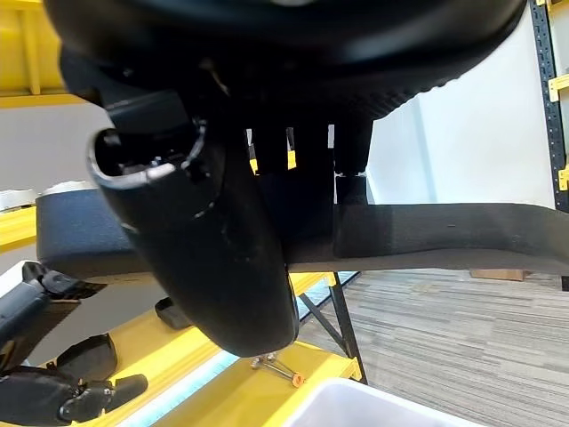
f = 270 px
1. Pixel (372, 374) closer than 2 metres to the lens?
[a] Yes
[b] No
[a]
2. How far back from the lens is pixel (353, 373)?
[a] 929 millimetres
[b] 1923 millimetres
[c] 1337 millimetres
[a]
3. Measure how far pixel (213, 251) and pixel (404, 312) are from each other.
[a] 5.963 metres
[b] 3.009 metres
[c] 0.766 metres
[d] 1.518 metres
[d]
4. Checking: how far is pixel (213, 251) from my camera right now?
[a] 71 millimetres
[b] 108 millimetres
[a]
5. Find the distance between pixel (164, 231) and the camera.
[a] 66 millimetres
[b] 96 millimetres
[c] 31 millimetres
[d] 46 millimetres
[a]
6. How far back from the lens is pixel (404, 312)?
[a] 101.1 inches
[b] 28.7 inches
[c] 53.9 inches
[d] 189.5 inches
[c]
